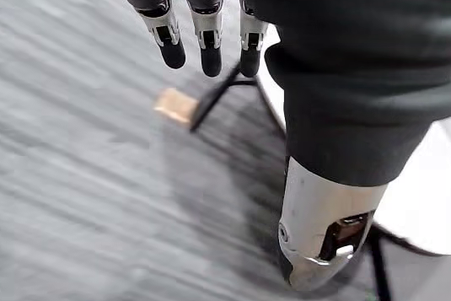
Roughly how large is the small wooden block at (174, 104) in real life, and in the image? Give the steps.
Actual span ~ 12.1 cm
Endpoints: (159, 97), (192, 113)
Apparent span = sqrt((192 - 159)**2 + (113 - 97)**2) = 37 px
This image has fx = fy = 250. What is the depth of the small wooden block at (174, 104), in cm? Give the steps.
Depth = focal length * actual span / apparent span = 250 * 12.1 / 37 = 81.8 cm
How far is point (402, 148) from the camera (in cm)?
8.4
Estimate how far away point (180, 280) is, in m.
0.618
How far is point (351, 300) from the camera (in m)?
0.834
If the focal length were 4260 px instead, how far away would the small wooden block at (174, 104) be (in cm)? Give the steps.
Depth = focal length * actual span / apparent span = 4260 * 12.1 / 37 = 1393.1 cm
